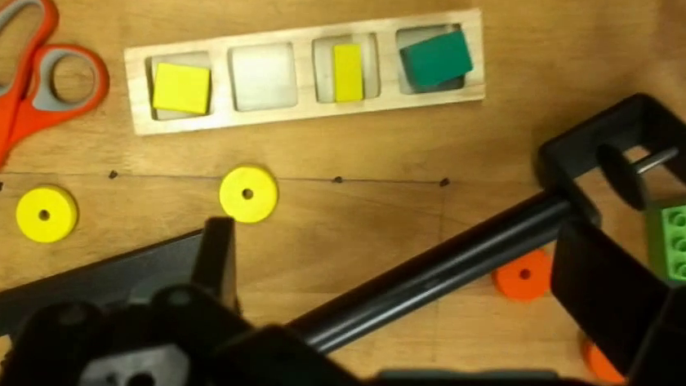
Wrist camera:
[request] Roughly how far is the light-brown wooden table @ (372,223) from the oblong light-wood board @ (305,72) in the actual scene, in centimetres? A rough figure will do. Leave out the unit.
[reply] 11
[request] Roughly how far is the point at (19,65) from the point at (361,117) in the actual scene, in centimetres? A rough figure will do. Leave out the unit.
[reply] 21
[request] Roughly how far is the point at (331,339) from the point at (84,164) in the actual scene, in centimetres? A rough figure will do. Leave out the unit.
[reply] 19
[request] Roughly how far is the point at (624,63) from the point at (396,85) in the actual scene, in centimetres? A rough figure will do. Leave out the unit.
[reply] 14
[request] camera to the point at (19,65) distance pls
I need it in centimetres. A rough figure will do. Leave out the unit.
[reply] 34
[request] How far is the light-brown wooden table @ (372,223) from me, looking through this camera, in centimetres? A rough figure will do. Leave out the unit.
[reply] 39
